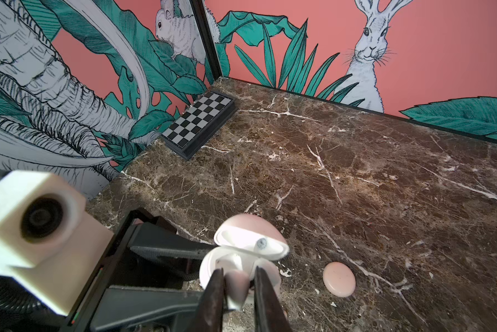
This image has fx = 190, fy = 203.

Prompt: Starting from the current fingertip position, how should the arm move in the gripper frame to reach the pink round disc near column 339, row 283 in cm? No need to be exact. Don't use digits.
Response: seventeen centimetres right, then twenty centimetres down, then thirteen centimetres forward

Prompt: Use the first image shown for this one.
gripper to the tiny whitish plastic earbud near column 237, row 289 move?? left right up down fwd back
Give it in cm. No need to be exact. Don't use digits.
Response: zero centimetres right, then one centimetre down, then zero centimetres forward

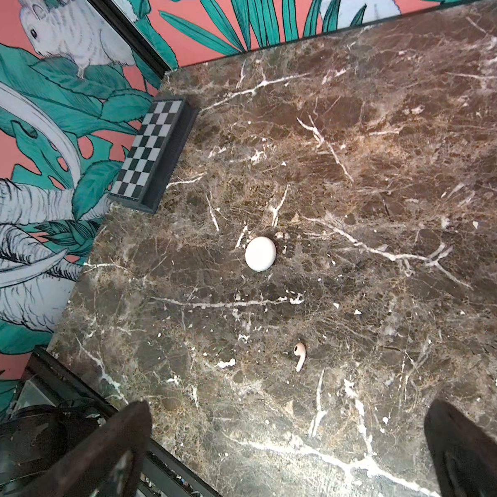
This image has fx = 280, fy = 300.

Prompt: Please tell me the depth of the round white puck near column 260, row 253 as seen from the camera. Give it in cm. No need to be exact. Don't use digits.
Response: forty-one centimetres

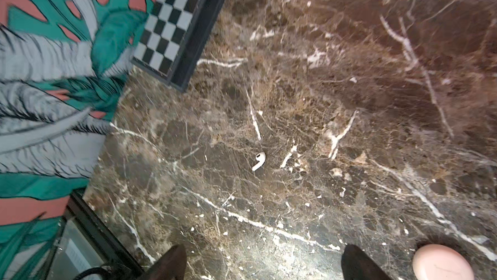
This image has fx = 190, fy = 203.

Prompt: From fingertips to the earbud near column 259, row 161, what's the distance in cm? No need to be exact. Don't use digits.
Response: twenty-one centimetres

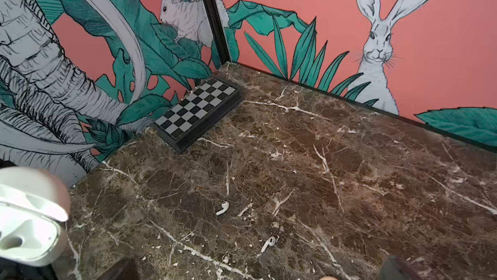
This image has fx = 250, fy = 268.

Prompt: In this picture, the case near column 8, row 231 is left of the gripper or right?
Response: left

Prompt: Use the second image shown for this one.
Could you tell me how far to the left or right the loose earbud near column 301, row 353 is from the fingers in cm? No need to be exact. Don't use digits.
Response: two centimetres right

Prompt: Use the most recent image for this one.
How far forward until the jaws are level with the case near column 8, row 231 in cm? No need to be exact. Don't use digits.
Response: three centimetres

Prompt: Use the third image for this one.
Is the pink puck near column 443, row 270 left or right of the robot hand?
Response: right

